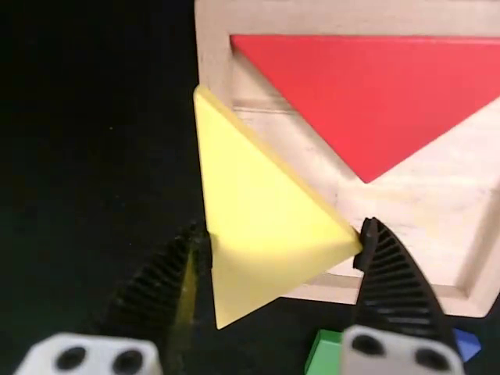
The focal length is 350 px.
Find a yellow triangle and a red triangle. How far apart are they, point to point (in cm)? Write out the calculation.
Yellow triangle: at (258, 227), depth: about 11.5 cm
Red triangle: at (375, 94), depth: about 12.4 cm
Gap across the image: about 6.1 cm
Depth gap = 12.4 - 11.5 = 0.9 cm
Total distance = sqrt(gap across the image^2 + depth gap^2) = sqrt(6.1^2 + 0.9^2) = 6.2 cm
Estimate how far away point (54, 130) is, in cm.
14.5
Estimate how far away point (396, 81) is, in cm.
12.1
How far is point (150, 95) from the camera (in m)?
0.134
